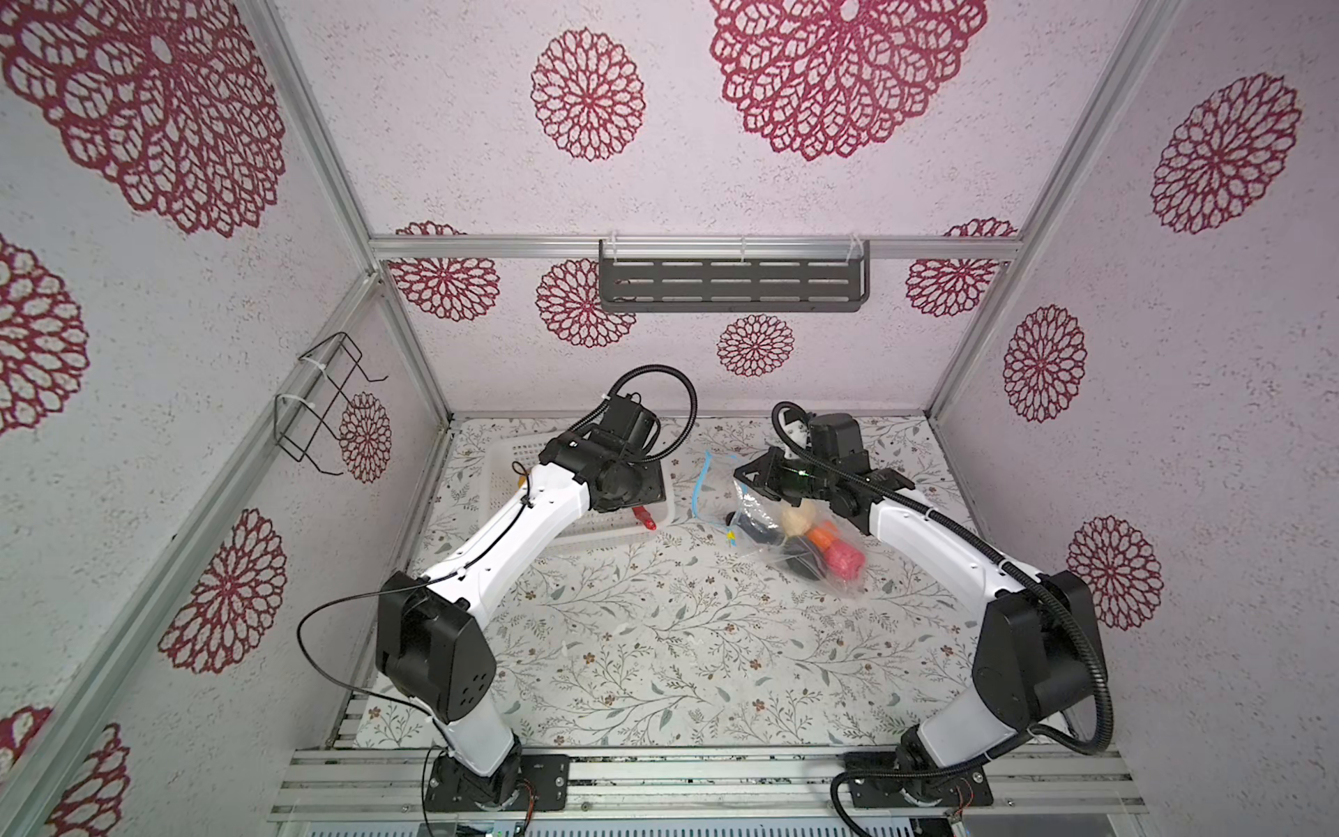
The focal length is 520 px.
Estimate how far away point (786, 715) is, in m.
0.817
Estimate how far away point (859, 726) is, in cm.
80.7
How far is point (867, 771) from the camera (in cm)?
75.7
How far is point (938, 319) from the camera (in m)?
1.093
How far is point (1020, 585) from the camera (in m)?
0.473
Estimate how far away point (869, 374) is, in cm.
121.0
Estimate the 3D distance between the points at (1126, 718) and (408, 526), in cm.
129.4
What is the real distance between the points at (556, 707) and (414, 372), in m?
0.767
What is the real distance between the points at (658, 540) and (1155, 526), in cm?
76.0
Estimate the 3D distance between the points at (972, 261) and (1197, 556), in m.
0.611
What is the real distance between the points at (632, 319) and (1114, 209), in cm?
81.4
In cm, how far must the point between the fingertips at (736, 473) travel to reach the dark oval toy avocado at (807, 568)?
20.4
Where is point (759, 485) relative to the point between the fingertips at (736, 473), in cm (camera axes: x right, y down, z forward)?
1.9, 1.6, -10.3
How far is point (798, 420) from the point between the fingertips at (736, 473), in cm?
13.6
